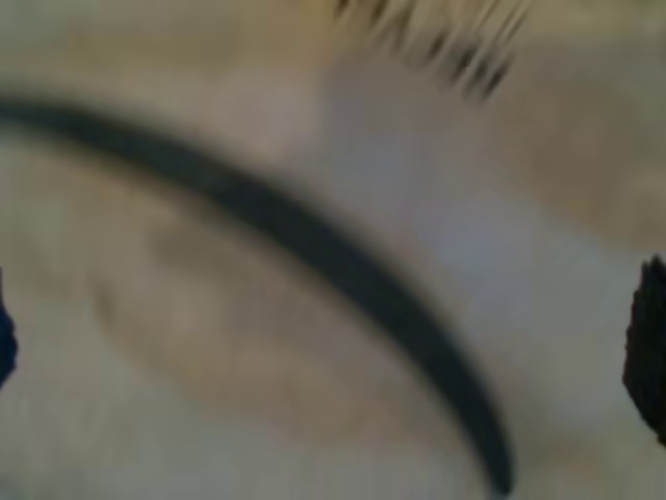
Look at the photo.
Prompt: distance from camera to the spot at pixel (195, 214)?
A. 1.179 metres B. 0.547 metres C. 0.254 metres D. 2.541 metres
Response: C.

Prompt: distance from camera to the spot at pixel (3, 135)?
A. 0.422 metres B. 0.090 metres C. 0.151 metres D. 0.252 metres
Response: D.

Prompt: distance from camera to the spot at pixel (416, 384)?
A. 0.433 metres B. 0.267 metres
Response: B.

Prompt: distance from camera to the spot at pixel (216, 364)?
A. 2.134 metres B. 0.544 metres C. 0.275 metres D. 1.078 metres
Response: C.

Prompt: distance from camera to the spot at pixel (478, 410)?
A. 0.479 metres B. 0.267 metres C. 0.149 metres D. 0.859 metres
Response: B.

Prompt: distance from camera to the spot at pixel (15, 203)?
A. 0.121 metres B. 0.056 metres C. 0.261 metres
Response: C.

